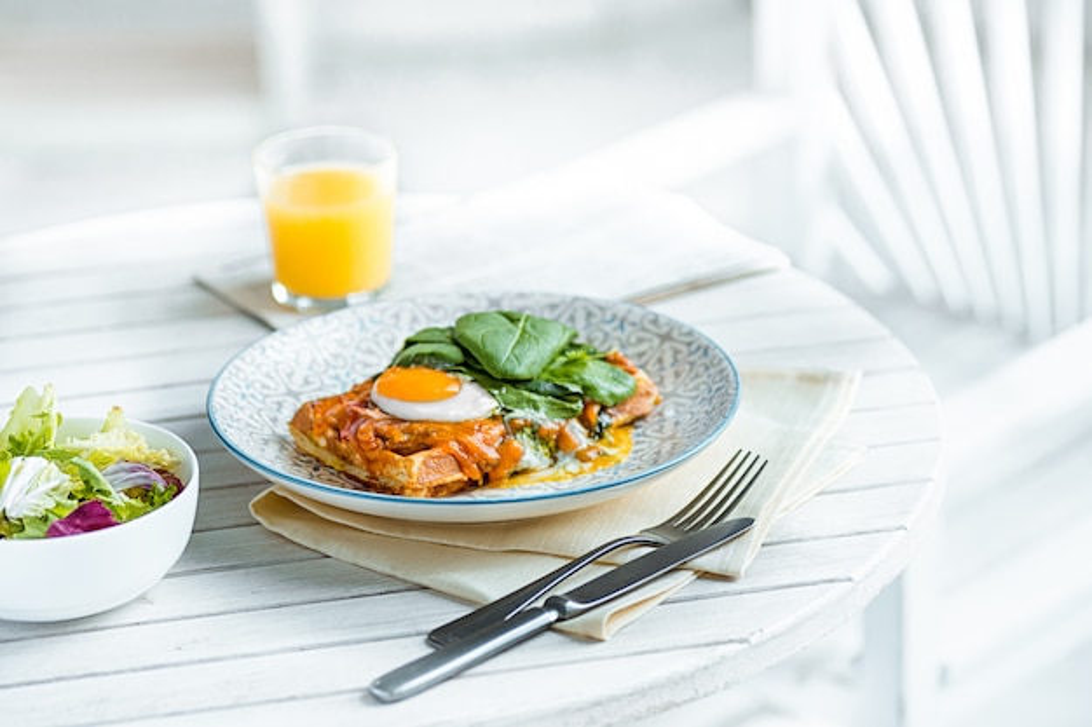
What is the true length of the patterned ceramic plate @ column 381, row 335, not its size in pixels?
(a) 57.2 cm
(b) 14.2 cm
(c) 28.5 cm
Answer:
c
Depth-wise, which is further back, the stainless steel fork or the patterned ceramic plate @ column 381, row 335?
(a) the patterned ceramic plate
(b) the stainless steel fork
Answer:
a
how far away is the cream colored cloth from the camera in this shot
(a) 112.9 cm
(b) 241.7 cm
Answer:
a
How big is the food on plate @ column 480, row 408 along its longest side?
(a) 12.8 cm
(b) 18.3 cm
(c) 9.0 cm
(d) 6.4 cm
Answer:
b
